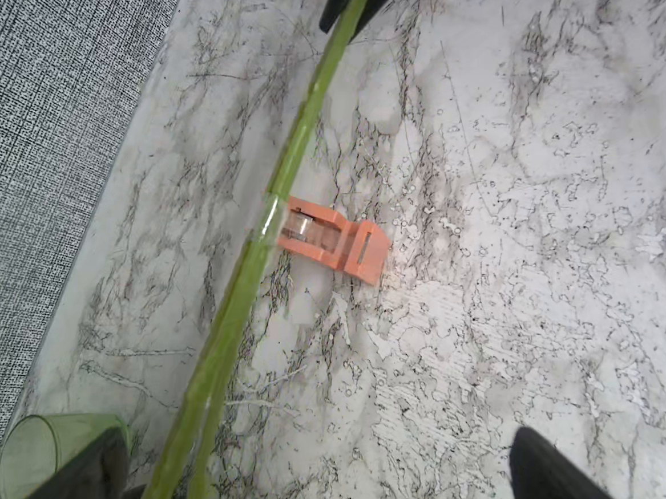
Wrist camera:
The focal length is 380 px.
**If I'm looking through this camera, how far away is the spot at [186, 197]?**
445 mm.

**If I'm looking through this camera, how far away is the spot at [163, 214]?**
452 mm.

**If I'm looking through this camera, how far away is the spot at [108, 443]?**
86 mm.

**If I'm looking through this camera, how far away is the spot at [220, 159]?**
440 mm.

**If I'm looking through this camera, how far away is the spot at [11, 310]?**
487 mm.

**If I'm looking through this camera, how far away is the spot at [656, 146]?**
302 mm.

